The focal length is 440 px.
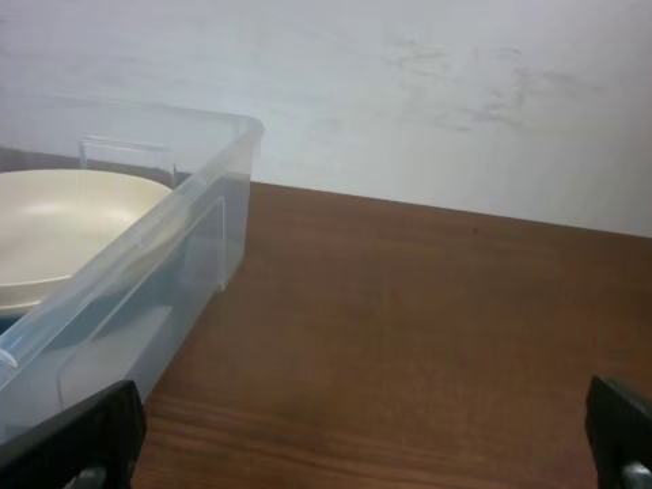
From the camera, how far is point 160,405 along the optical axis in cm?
29.8

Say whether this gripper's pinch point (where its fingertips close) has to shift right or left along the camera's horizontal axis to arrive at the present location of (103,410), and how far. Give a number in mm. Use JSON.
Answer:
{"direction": "left", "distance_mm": 48}

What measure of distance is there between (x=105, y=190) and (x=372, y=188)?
1.111 feet

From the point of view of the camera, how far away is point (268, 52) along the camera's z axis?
56.5 cm

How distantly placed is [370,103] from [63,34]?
411mm

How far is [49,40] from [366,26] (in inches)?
16.44

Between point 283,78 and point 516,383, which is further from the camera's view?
point 283,78

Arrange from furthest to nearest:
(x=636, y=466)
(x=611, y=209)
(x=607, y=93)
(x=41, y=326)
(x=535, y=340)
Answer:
(x=611, y=209), (x=607, y=93), (x=535, y=340), (x=41, y=326), (x=636, y=466)

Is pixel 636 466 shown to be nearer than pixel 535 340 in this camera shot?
Yes

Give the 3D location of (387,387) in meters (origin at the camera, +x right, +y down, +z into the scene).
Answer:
(0.046, 0.106, 0.324)

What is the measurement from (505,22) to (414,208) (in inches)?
9.96

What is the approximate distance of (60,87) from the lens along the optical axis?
24.59 inches

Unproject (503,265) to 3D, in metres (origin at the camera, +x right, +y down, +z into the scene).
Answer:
(0.203, 0.024, 0.492)

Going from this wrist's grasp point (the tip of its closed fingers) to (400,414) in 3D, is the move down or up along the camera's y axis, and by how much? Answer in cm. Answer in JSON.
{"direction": "down", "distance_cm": 8.4}

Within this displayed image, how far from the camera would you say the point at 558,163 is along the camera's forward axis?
0.566 meters

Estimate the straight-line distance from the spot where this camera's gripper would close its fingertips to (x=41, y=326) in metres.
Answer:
0.134

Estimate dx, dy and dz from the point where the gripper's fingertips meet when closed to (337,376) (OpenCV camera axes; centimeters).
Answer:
(0.3, 6.4, 23.5)

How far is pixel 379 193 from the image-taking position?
0.625 meters

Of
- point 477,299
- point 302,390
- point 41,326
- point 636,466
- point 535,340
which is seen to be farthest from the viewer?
point 477,299

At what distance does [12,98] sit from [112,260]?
585mm

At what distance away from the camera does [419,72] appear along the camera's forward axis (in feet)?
1.788

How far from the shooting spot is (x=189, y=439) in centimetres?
27.7

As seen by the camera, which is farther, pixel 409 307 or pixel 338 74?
pixel 338 74

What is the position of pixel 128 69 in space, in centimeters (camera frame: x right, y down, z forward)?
(-26.2, -23.3, 60.1)

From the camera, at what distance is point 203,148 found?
43.2cm

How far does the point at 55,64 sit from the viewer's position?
2.007 feet
